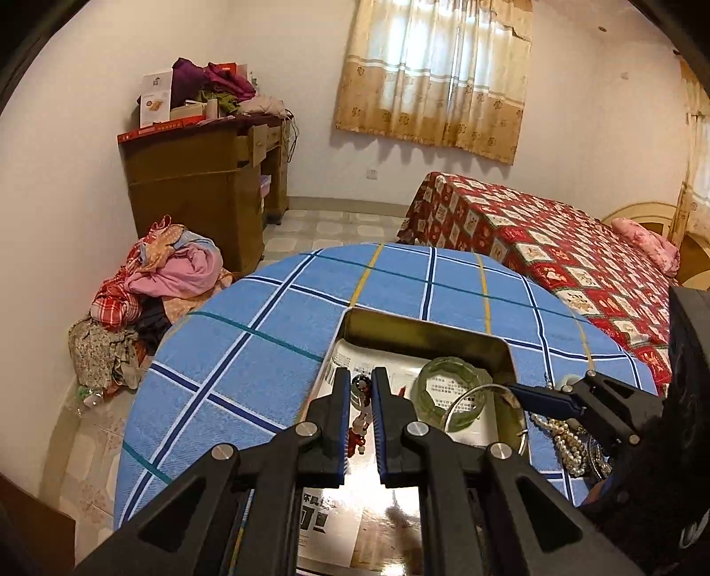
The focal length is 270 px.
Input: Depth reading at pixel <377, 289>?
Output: 31.6 centimeters
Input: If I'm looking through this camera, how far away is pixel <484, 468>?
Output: 6.3 centimeters
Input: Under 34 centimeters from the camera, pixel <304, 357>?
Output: yes
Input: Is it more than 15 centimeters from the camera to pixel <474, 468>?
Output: no
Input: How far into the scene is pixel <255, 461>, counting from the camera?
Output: 6.6 centimeters
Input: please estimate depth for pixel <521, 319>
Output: 30.2 centimeters
